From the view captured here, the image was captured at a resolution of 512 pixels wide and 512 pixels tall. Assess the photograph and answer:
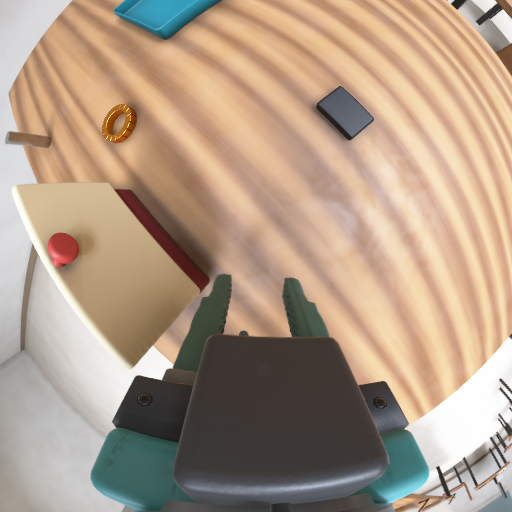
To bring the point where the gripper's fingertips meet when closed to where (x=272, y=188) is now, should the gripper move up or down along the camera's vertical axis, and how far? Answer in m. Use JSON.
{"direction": "up", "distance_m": 0.089}

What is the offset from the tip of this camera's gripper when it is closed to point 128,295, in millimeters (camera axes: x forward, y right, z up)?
(-44, -82, -2)

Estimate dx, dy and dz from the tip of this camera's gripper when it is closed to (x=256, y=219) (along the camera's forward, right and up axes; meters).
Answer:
(0.054, -0.001, 0.059)

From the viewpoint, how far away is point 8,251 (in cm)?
87.6

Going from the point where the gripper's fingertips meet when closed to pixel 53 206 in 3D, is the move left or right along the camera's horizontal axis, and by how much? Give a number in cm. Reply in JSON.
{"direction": "left", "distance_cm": 14.1}

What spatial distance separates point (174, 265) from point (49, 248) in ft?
0.373

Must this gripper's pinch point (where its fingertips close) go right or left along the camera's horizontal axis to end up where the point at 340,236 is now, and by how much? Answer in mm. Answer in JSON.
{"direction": "right", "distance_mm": 85}

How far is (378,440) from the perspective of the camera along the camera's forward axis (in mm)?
22

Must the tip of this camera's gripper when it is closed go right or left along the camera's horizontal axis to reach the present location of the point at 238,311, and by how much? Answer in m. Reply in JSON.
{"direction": "left", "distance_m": 0.021}

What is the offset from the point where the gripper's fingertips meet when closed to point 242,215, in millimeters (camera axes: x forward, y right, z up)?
(55, -15, 64)

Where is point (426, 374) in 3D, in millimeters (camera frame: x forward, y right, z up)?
(241, 268, -187)

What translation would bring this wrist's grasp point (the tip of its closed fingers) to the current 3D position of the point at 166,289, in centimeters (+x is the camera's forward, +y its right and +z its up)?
(-1.0, -6.9, -0.3)

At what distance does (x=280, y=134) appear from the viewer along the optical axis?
0.198 meters

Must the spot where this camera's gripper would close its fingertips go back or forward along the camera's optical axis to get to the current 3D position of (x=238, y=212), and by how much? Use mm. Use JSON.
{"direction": "forward", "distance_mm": 54}

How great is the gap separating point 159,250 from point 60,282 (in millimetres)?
100

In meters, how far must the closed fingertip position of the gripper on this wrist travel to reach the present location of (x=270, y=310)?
0.086

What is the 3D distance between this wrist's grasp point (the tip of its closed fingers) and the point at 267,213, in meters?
0.083

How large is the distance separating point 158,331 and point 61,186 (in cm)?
13.7

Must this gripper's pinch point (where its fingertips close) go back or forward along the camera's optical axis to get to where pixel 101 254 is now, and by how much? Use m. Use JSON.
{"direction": "back", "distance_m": 0.043}

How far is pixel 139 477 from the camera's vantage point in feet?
0.081
